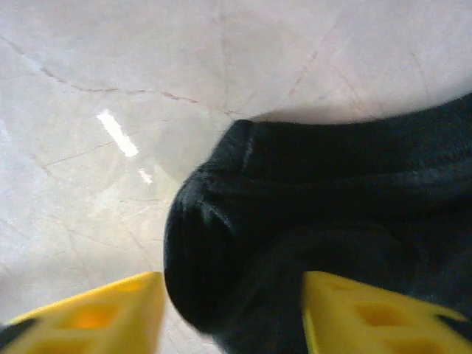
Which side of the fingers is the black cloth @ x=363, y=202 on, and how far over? The left/right displacement of the black cloth @ x=363, y=202 relative to the tool tip is 1.7 in to the right.
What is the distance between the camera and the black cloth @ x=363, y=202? The camera's distance to the black cloth @ x=363, y=202 comes out to 3.9 in.
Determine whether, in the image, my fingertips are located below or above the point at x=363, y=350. In the image, the fingertips are above the point at x=363, y=350.
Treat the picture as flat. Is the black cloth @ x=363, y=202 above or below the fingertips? The black cloth @ x=363, y=202 appears above the fingertips in the picture.
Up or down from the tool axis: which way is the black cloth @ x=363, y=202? To aim directly at the black cloth @ x=363, y=202, the end effector must shift, in its own frame, up.
